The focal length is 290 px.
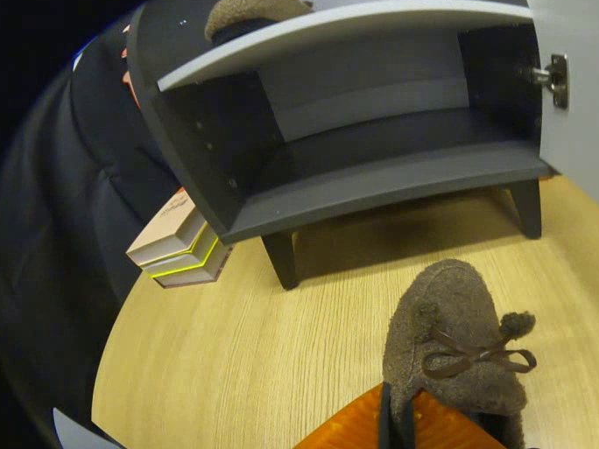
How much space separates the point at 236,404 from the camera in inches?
9.88

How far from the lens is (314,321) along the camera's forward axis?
0.296 meters

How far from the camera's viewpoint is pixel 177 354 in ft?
1.175

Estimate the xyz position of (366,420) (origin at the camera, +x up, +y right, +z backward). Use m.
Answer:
(-0.089, 0.020, -0.087)

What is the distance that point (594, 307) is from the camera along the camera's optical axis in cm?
14.7

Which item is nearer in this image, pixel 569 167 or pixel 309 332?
pixel 569 167

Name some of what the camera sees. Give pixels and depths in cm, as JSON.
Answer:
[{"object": "floor", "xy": [246, 356], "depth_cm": 29.8}, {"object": "cabinet", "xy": [351, 171], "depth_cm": 29.6}]

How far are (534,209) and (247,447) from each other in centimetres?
43.1

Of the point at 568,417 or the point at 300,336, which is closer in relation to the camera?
the point at 568,417

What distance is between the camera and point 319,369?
9.62 inches

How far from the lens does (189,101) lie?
0.259 meters

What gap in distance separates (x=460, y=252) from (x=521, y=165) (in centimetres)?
13.4

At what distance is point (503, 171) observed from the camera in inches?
8.04

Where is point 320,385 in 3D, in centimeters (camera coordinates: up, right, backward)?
(-16.9, 1.0, -22.9)

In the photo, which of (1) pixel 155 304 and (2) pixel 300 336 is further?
(1) pixel 155 304

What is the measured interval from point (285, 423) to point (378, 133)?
420mm

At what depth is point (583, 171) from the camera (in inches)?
5.62

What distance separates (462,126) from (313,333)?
35.2cm
